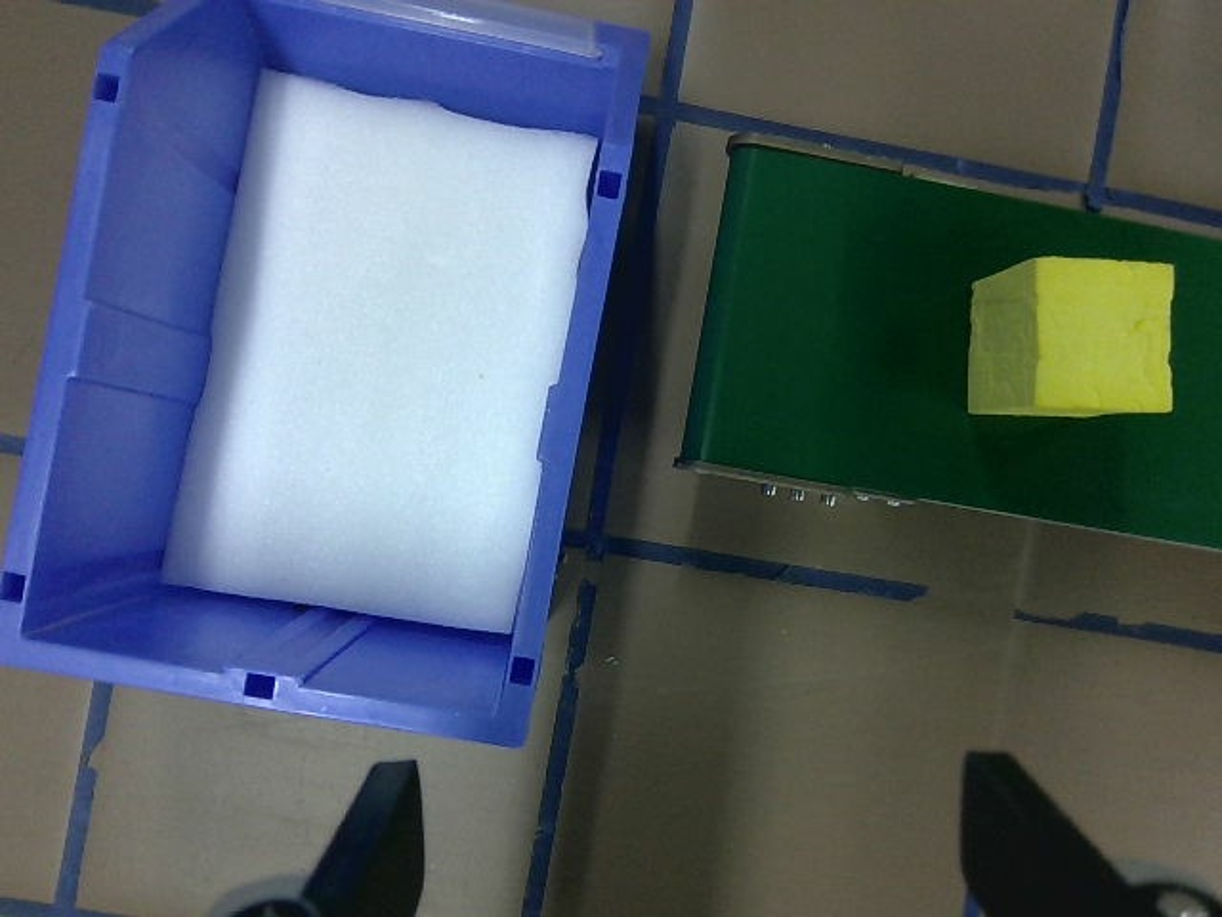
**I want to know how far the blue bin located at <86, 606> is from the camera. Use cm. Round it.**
Estimated at 37 centimetres.

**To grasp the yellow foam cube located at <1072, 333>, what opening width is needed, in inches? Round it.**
Around 3 inches across.

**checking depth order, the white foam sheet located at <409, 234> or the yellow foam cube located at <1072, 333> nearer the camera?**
The yellow foam cube.

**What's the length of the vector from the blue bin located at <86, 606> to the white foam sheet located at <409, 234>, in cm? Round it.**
22 centimetres

